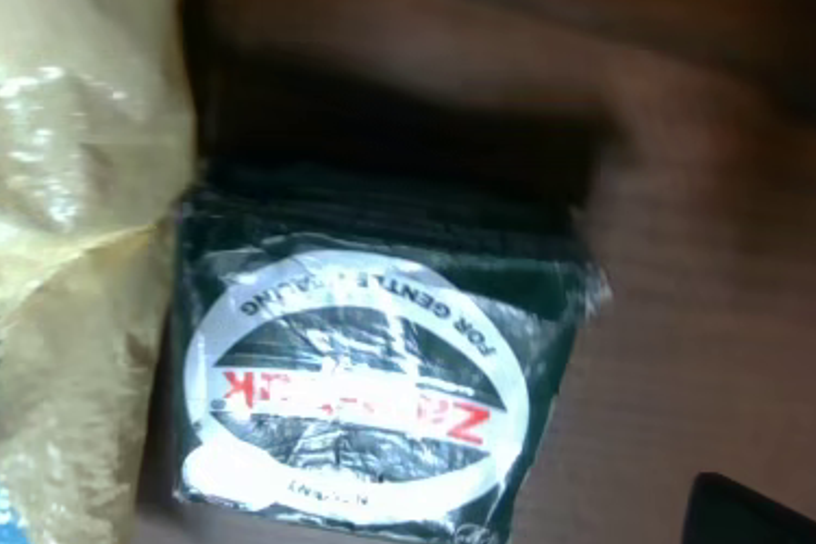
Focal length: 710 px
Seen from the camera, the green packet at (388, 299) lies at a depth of 4 in.
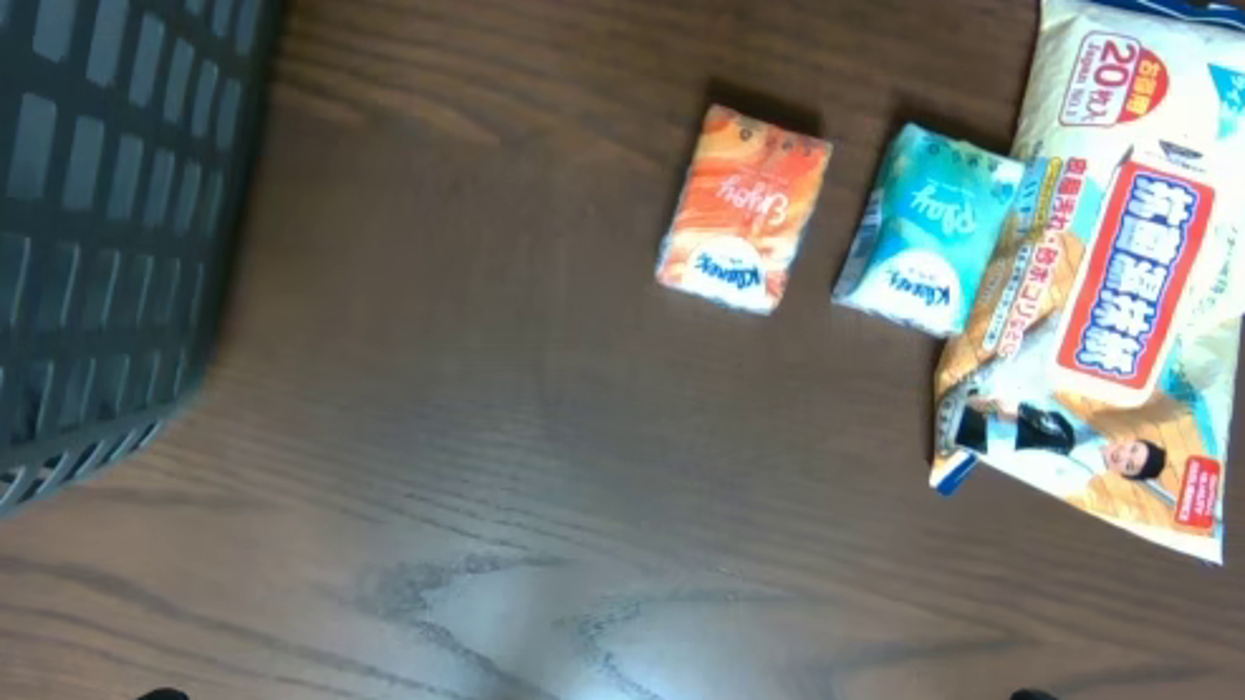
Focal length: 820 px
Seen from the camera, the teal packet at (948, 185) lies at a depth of 13 in.
